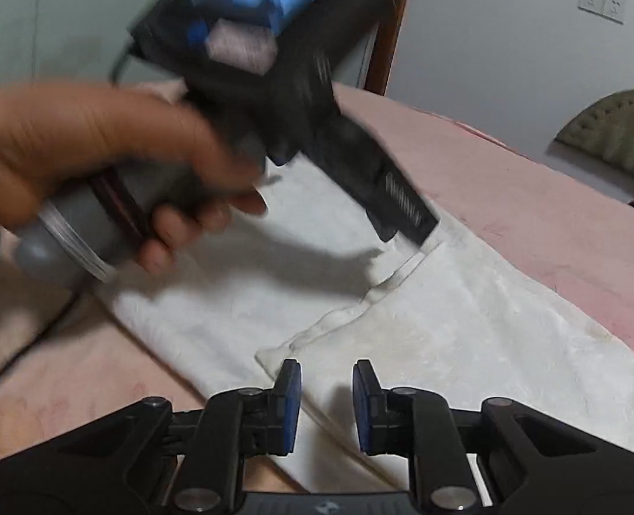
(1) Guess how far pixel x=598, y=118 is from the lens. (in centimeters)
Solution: 118.1 centimeters
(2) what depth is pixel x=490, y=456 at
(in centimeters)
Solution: 7.8 centimeters
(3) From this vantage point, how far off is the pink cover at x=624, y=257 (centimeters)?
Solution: 43.3 centimeters
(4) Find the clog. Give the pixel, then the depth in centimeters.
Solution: I can't answer that: there isn't a clog in the photo.
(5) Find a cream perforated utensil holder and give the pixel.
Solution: I don't see any cream perforated utensil holder in this image.
